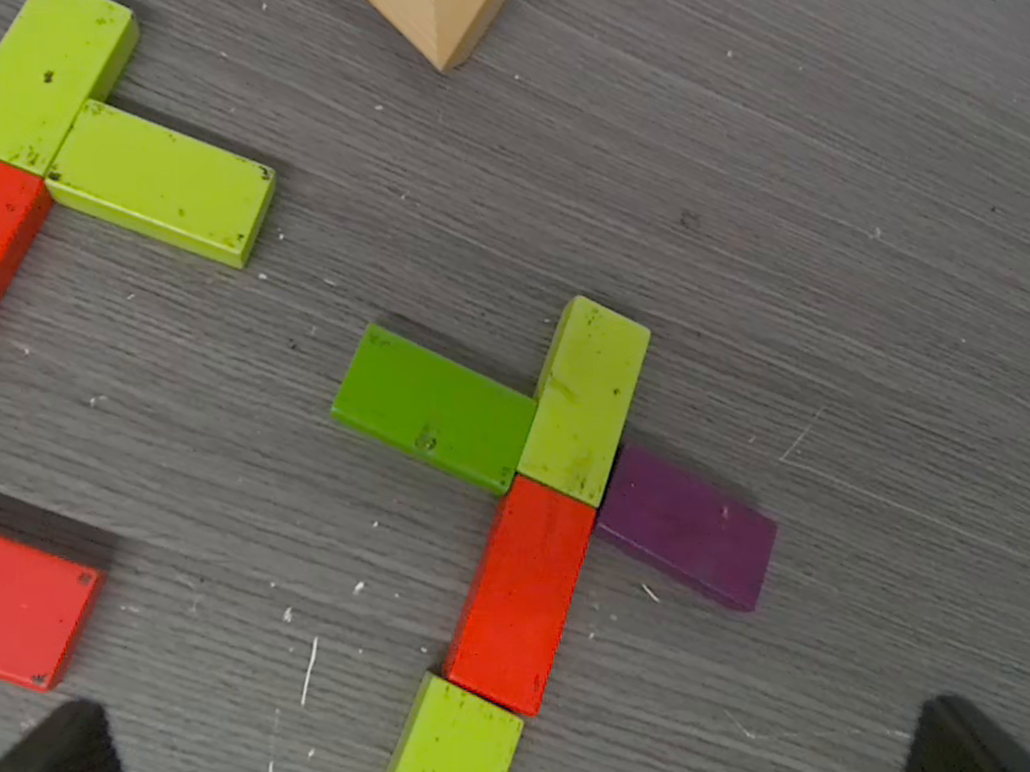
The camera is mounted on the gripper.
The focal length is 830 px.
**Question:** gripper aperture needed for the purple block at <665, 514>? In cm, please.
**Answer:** 3.0 cm

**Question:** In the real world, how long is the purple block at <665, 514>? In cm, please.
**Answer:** 5.8 cm

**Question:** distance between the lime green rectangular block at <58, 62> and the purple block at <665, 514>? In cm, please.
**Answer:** 23.1 cm

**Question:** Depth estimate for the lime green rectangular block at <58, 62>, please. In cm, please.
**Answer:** 25.6 cm

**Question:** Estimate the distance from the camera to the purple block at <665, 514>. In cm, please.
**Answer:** 26.5 cm

